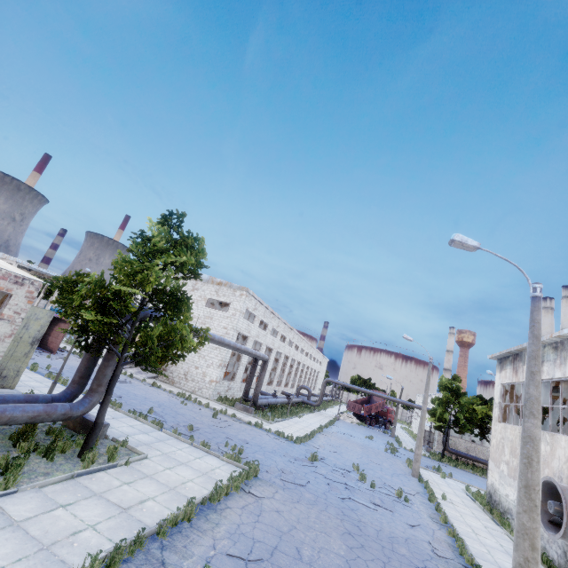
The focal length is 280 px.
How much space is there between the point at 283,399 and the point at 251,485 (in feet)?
78.4

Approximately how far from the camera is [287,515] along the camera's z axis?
32.0 feet

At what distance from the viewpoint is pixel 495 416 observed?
20.0 metres

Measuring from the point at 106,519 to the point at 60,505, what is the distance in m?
1.17

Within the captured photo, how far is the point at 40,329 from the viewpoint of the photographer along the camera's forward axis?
550 inches

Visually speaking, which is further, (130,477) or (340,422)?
(340,422)

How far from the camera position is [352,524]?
34.4ft

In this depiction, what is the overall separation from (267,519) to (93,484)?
210 inches

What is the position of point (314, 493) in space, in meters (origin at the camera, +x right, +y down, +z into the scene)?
(1.32, 9.07, 12.27)

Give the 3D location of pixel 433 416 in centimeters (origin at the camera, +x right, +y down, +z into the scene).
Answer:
(1858, 1648, 3528)

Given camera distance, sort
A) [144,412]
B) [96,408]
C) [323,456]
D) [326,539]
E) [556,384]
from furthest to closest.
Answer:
[556,384] > [323,456] > [144,412] > [96,408] > [326,539]

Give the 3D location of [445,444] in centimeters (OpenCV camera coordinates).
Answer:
(1923, 1913, 3391)

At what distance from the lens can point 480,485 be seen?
84.6 feet

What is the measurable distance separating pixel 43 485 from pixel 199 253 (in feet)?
27.5

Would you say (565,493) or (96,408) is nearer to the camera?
(565,493)

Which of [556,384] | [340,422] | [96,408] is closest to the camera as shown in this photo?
[96,408]

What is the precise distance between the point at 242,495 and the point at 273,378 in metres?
34.0

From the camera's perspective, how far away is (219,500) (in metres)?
9.20

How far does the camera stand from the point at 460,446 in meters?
38.2

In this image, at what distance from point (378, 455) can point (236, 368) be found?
16.0 metres

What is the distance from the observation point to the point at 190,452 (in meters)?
12.7

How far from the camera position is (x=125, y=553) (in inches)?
225

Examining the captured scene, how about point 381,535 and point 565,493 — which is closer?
point 381,535
